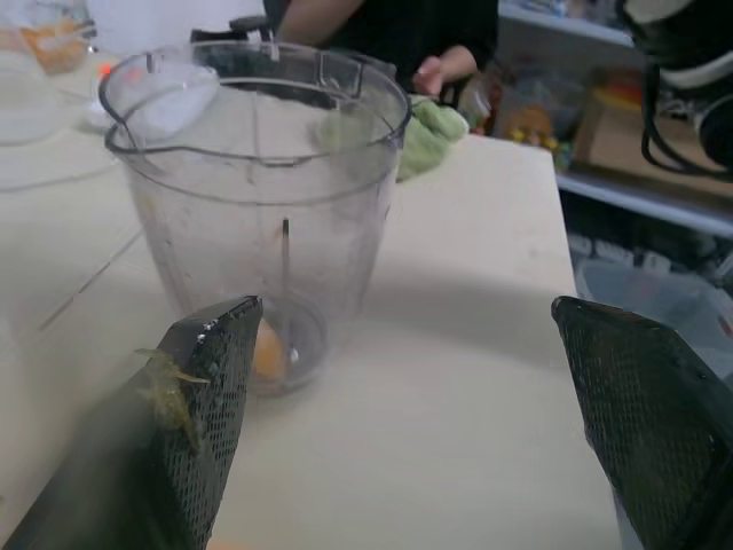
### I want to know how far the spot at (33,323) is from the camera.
About 303 millimetres.

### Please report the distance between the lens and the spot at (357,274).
About 233 millimetres.

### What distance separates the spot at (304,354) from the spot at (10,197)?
About 342 millimetres.

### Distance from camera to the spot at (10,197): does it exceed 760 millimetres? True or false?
False.

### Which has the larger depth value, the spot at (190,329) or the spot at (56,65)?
The spot at (56,65).

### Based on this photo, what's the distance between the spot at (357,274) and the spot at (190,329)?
About 163 millimetres.

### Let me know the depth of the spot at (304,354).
About 257 millimetres.

